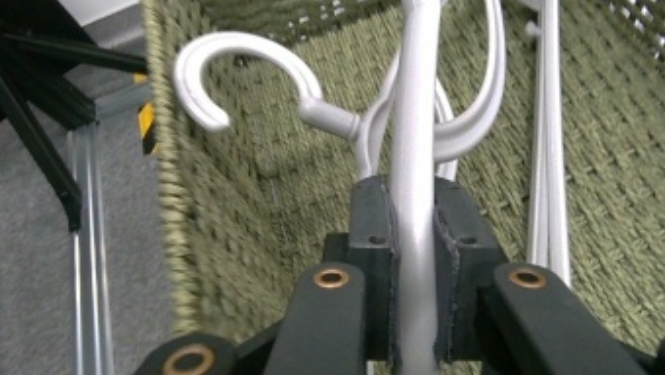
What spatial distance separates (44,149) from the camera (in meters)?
1.07

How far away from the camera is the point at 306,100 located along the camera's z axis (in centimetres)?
20.9

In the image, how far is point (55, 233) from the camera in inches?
44.15

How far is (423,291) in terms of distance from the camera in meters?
0.09

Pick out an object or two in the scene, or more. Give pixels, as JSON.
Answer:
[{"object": "pale grey plastic hanger", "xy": [417, 100]}]

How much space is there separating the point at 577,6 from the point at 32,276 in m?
1.25

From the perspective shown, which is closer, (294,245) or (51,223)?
(294,245)

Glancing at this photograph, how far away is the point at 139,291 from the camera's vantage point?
0.99 metres

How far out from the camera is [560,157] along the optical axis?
0.730 ft

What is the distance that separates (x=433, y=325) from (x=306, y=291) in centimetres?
2.9

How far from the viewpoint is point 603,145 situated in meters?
0.23

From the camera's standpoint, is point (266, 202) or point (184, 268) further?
point (266, 202)

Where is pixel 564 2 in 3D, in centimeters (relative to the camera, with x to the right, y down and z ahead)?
(15.7, -12.5, 27.6)

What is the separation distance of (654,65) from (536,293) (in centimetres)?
25.1

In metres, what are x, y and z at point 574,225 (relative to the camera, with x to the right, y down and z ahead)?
(0.125, 0.020, 0.211)

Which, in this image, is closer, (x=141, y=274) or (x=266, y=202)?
(x=266, y=202)

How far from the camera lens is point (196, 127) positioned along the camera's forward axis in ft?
0.60
